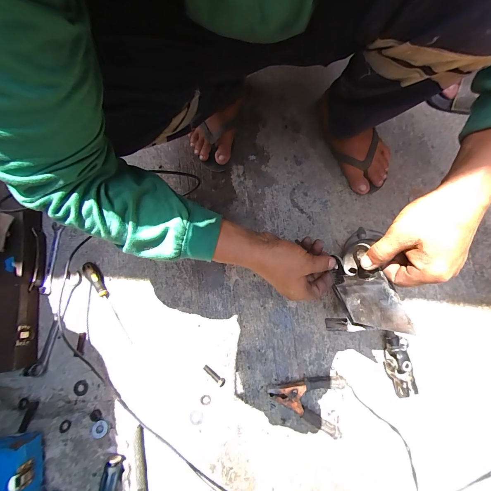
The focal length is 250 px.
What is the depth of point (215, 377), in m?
0.465
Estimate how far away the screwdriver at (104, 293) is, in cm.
50.8
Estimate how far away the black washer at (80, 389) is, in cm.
48.2
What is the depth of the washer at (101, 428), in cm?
46.6
